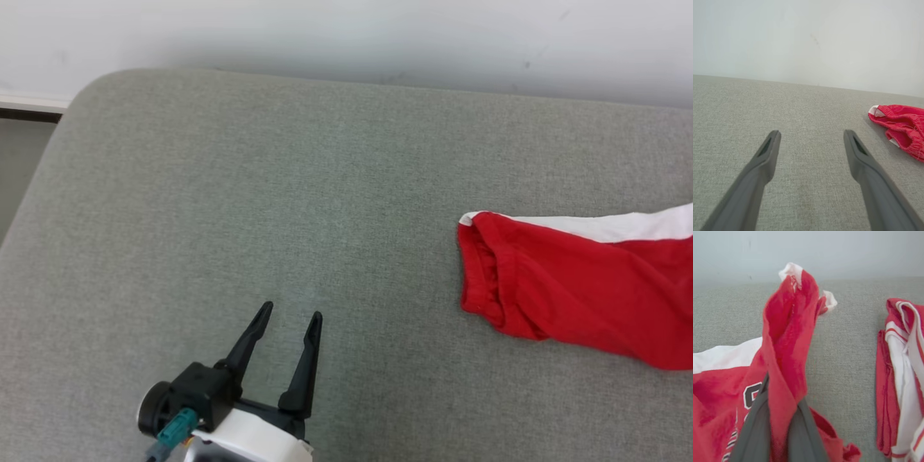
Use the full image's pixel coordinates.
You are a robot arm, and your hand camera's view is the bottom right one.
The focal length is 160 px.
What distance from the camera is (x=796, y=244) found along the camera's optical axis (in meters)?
0.367

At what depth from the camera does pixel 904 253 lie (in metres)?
0.381

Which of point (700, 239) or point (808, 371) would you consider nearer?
point (808, 371)

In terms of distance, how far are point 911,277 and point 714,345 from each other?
1.036 feet

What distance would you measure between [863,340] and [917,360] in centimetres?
5.8

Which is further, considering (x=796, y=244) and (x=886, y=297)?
(x=796, y=244)

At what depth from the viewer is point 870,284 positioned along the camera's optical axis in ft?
0.868

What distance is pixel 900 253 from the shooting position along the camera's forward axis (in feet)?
1.253

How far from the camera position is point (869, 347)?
0.647 ft

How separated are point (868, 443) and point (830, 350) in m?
0.102

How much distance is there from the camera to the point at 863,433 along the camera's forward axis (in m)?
0.148

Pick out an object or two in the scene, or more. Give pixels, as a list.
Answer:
- garment [789,327]

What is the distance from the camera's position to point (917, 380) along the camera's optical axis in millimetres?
159

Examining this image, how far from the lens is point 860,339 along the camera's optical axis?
0.666 ft

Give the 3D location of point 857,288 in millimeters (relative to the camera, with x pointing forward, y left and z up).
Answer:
(260, -72, 87)

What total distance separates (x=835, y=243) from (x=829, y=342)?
275mm

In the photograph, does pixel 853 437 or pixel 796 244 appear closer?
pixel 853 437

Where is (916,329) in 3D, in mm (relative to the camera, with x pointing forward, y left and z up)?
(175, -105, 16)
